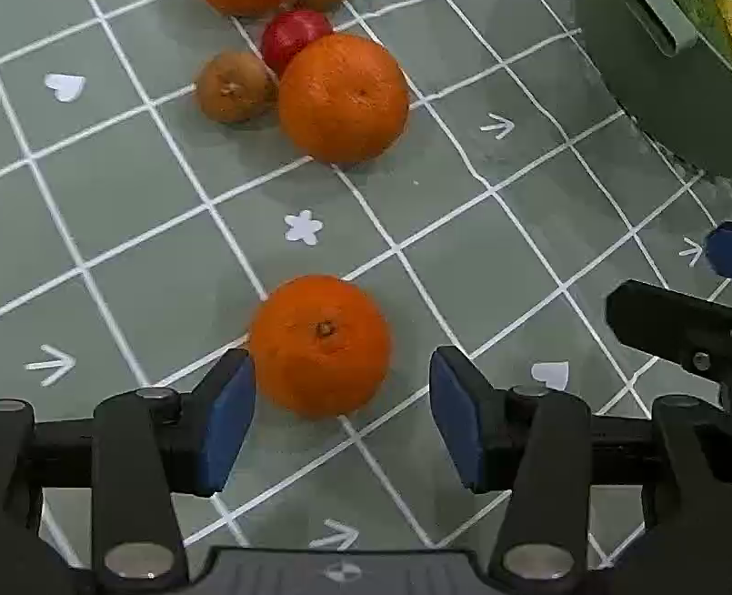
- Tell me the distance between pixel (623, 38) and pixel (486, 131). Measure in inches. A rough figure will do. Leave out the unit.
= 3
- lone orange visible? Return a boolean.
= true
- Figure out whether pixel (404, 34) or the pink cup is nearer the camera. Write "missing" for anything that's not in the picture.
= missing
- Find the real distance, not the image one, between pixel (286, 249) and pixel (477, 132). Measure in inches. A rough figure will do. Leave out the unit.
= 4
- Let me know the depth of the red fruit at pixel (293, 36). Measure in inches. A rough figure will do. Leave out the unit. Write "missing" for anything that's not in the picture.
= 9
